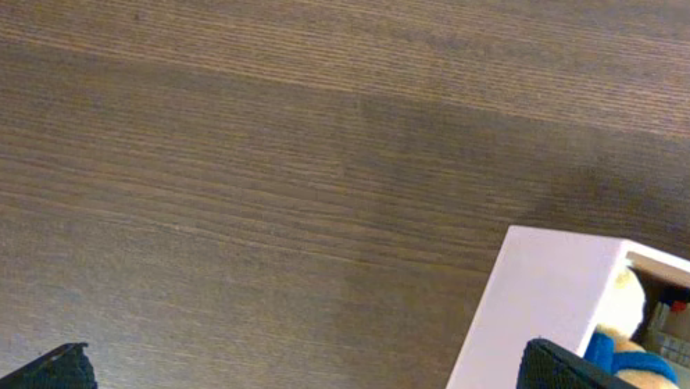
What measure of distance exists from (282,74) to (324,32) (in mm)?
37

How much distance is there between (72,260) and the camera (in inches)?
10.73

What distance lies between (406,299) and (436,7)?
0.601 feet

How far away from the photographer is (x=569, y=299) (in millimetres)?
195

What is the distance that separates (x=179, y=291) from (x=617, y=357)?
24.3cm

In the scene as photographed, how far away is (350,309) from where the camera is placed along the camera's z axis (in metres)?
0.283

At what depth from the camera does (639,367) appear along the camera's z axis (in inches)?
8.65

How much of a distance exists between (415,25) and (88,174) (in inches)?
8.94

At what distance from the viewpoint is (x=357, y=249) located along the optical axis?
0.283m

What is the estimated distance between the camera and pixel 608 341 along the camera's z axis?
0.740 feet

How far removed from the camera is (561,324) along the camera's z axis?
0.196 m

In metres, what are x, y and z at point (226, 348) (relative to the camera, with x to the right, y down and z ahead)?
(-0.075, 0.097, 0.277)

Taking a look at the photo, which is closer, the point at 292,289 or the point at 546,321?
the point at 546,321

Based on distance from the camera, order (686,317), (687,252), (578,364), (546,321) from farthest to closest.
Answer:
(687,252), (686,317), (546,321), (578,364)

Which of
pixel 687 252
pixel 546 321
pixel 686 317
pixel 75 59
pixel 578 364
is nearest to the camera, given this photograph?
pixel 578 364

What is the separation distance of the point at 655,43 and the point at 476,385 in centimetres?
23.7

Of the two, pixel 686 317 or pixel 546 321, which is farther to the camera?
pixel 686 317

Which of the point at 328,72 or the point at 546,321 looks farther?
the point at 328,72

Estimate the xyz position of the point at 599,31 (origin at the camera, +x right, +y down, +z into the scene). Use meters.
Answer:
(0.157, -0.102, 0.295)

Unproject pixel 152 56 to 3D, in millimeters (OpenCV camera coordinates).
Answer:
(-122, -87, 278)

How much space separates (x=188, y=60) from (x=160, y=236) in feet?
0.370

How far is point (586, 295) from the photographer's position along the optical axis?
18.8 centimetres

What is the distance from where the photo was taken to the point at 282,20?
0.929 feet
